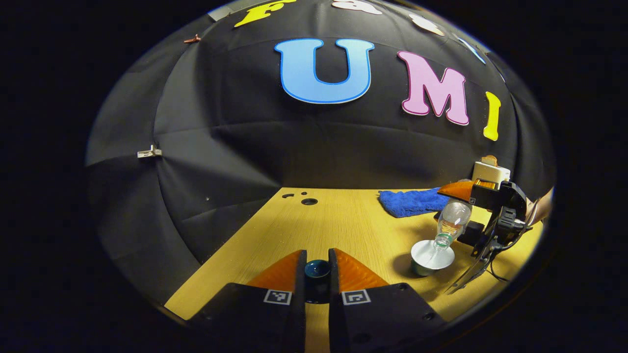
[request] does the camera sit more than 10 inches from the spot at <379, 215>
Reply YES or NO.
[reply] YES
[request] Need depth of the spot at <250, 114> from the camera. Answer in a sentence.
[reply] The estimated depth of the spot at <250, 114> from the camera is 47.7 centimetres.
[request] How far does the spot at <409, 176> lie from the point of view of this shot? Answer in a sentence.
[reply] Measured from the camera, the spot at <409, 176> is 54.9 centimetres away.
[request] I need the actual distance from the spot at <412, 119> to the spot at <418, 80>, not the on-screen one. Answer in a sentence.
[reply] The estimated distance from the spot at <418, 80> to the spot at <412, 119> is 17.7 centimetres.
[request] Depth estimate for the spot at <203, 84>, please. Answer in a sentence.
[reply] The z-distance from the camera to the spot at <203, 84> is 39.7 centimetres.
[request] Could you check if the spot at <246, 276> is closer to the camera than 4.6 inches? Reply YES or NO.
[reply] NO
